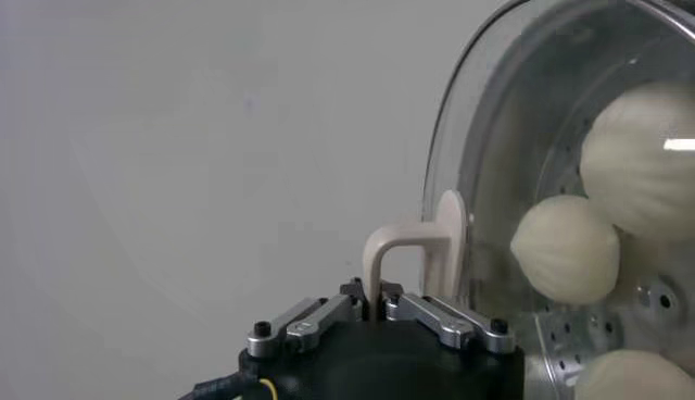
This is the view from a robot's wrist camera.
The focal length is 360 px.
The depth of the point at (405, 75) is 19.0 in.
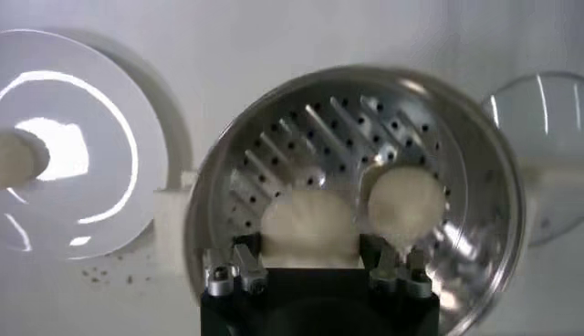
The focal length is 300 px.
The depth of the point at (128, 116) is 16.5 in.
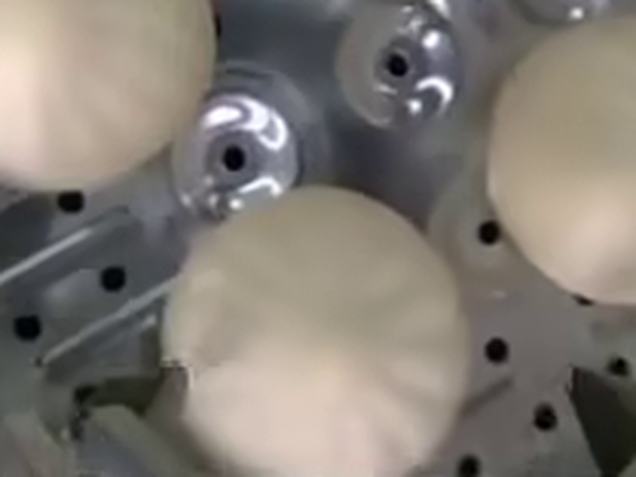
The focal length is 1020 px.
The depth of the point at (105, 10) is 8.7 in.
